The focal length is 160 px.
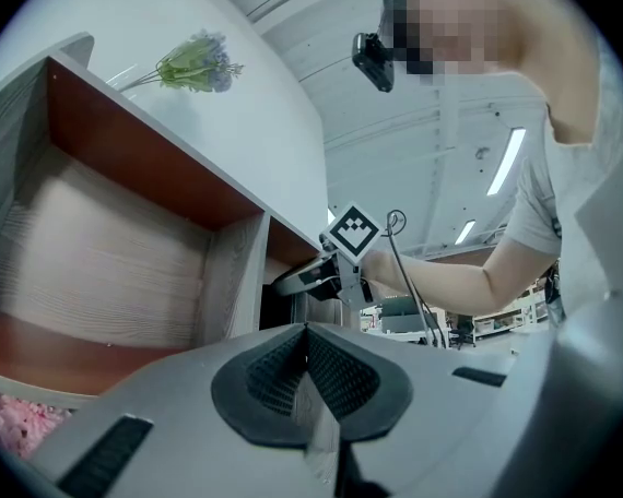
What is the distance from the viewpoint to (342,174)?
2.208 m

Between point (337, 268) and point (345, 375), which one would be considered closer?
point (345, 375)

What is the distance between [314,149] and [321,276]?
1.038 m

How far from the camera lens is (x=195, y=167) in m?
0.144

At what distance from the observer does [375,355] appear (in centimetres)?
6.7

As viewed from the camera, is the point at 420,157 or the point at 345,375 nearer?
the point at 345,375

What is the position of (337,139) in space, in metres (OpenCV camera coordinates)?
(0.306, -1.270, 1.685)

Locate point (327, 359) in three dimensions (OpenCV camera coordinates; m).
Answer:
(0.009, 0.063, 0.083)

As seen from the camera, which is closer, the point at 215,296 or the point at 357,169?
the point at 215,296

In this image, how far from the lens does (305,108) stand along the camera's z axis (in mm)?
1047

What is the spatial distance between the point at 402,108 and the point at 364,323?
301.8 centimetres

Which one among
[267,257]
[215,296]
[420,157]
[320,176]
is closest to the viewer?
[215,296]

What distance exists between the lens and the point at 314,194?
848mm

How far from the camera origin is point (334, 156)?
192.2 cm

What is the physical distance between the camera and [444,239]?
4.058 m

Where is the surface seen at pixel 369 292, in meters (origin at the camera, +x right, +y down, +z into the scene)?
(0.092, 0.068, 0.246)

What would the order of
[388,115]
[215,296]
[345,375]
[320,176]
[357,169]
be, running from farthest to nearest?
[357,169]
[388,115]
[320,176]
[215,296]
[345,375]

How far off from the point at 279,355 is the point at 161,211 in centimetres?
27.0

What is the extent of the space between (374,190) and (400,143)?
0.907 m

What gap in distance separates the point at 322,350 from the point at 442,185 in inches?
113.90

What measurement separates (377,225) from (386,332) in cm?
263.7

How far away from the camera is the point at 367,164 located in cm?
202.4

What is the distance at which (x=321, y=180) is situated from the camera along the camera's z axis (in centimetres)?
100.1
